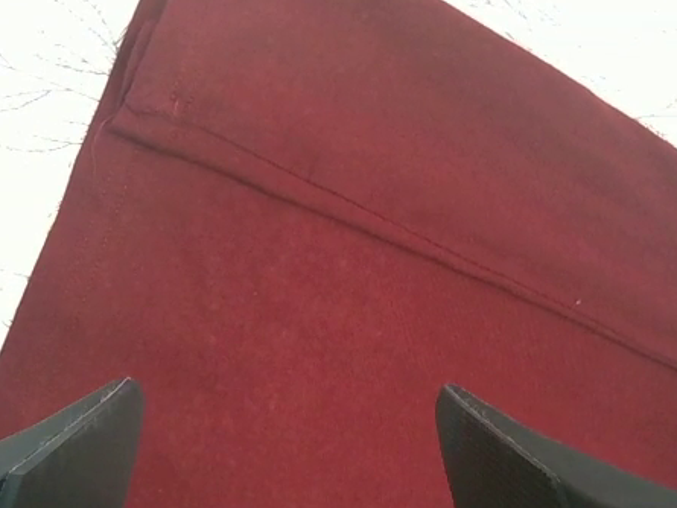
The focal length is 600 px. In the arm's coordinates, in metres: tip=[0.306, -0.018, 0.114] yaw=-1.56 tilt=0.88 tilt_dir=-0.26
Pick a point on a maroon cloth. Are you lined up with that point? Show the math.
Maroon cloth: at (343, 206)
Spot straight below the gripper: (212, 360)
Error right in the image ≈ 0.055 m
Error up in the image ≈ 0.064 m
Image right, in the arm's axes = (cos(yaw), sin(yaw)) = (cos(-1.56), sin(-1.56)) = (0.011, -1.000)
Image up, in the arm's axes = (-sin(yaw), cos(yaw)) = (1.000, 0.011)
Move = error right × image right + error up × image up = 0.055 × (0.011, -1.000) + 0.064 × (1.000, 0.011) = (0.065, -0.054) m
New position = tip + move = (0.306, -0.018) + (0.065, -0.054) = (0.371, -0.072) m
Distance to move = √(0.065² + (-0.054)²) = 0.085 m
Lined up (within 0.02 m)? 0.085 ≥ 0.02, so no
